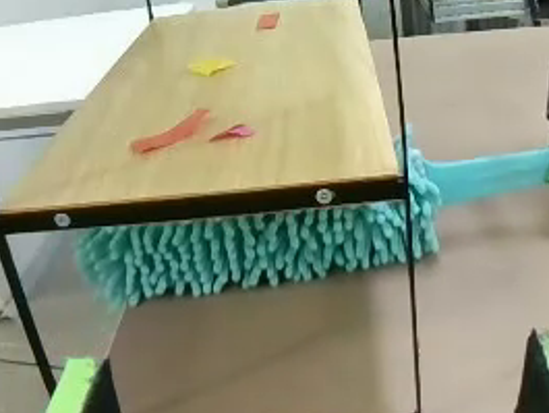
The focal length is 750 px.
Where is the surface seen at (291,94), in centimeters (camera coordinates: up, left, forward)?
(6.8, -1.0, 45.3)

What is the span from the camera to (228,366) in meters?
0.487

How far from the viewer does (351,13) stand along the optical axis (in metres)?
0.614

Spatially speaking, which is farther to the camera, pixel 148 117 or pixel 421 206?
pixel 421 206

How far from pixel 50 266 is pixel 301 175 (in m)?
2.200

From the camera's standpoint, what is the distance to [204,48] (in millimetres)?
577

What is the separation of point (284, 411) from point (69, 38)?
113.4 centimetres

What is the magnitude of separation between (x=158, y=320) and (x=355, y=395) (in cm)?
16.6

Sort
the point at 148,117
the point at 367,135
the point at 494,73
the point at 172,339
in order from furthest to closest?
the point at 494,73 > the point at 172,339 > the point at 148,117 > the point at 367,135

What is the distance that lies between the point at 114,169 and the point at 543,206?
0.386 m

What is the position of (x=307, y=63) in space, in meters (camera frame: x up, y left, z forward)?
(0.097, -0.023, 0.506)

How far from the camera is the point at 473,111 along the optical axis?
0.811 m

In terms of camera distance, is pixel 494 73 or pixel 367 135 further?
pixel 494 73

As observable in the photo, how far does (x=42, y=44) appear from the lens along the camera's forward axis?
138.4 cm

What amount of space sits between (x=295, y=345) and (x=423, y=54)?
62.1 centimetres

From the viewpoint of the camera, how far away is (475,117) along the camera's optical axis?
0.795 m

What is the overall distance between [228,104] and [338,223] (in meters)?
0.150

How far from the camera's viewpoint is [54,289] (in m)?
2.271

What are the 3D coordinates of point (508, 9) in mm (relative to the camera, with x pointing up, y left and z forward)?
(536, -653, 1963)

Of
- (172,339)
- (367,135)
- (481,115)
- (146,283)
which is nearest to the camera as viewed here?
(367,135)

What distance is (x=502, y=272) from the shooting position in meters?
0.540

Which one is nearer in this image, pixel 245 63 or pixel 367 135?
pixel 367 135

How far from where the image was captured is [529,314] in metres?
0.490
